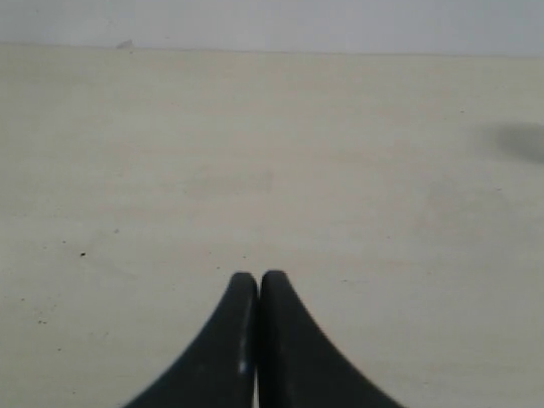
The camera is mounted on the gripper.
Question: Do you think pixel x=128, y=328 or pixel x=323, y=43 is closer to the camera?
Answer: Of pixel x=128, y=328 and pixel x=323, y=43, the lower depth value goes to pixel x=128, y=328.

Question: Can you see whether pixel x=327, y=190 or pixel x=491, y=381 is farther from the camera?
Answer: Out of pixel x=327, y=190 and pixel x=491, y=381, the one further from the camera is pixel x=327, y=190.

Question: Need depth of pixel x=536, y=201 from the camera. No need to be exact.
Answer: The camera is separated from pixel x=536, y=201 by 0.44 metres.

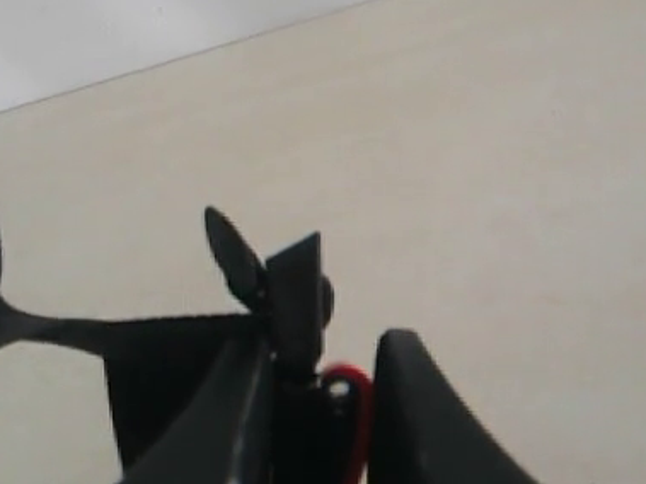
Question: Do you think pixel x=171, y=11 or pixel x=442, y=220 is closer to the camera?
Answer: Of pixel x=171, y=11 and pixel x=442, y=220, the lower depth value goes to pixel x=442, y=220.

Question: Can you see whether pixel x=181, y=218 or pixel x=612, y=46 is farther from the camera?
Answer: Out of pixel x=181, y=218 and pixel x=612, y=46, the one further from the camera is pixel x=181, y=218.

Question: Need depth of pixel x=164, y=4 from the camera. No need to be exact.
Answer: The camera is separated from pixel x=164, y=4 by 0.61 metres.

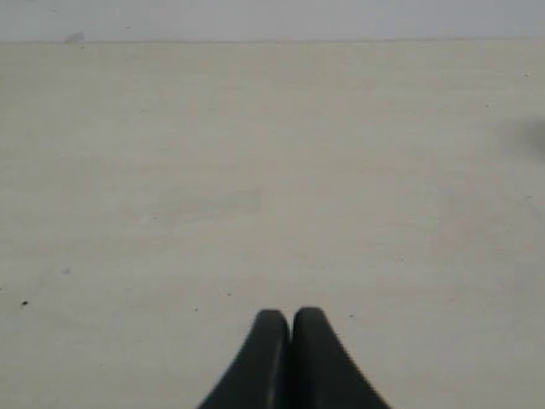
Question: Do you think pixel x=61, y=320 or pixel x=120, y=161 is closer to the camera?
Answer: Of pixel x=61, y=320 and pixel x=120, y=161, the lower depth value goes to pixel x=61, y=320.

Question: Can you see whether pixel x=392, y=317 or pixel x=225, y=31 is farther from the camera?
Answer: Out of pixel x=392, y=317 and pixel x=225, y=31, the one further from the camera is pixel x=225, y=31.

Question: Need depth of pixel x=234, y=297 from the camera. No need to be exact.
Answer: The camera is separated from pixel x=234, y=297 by 0.37 metres.

